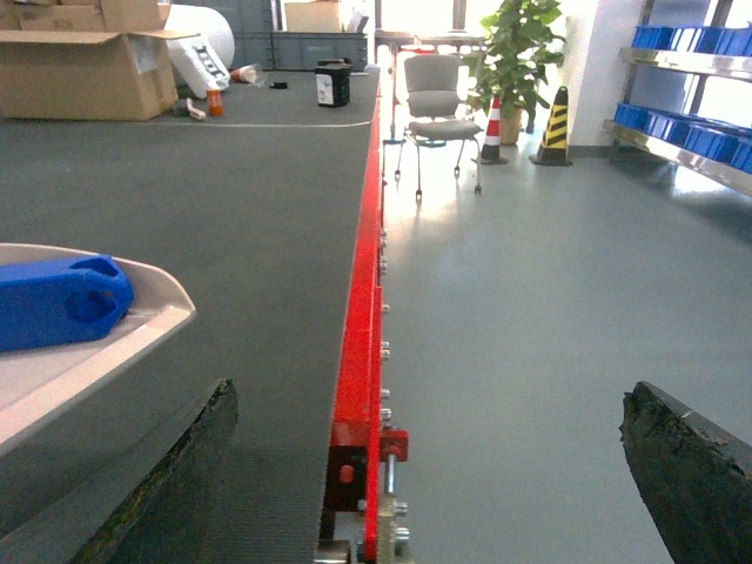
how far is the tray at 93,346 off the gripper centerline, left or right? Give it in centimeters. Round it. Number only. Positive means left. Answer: 19
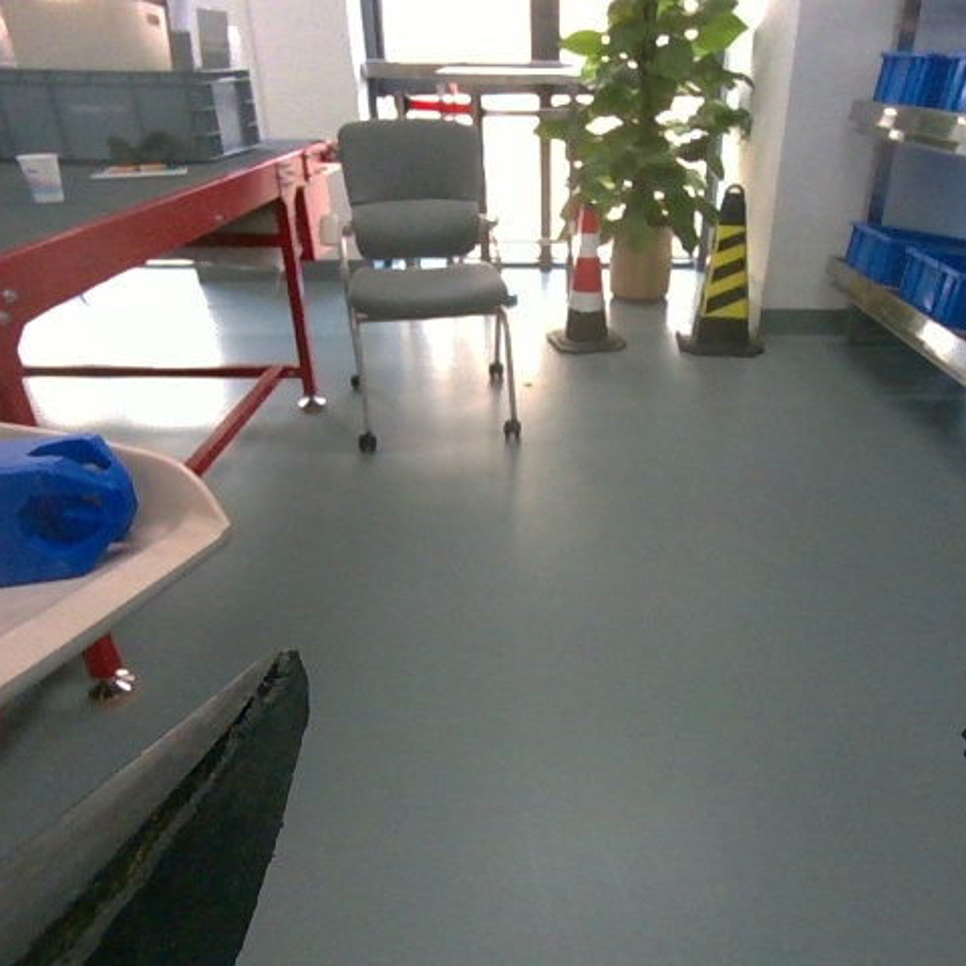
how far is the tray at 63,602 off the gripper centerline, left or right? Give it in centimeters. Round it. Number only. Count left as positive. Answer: 18
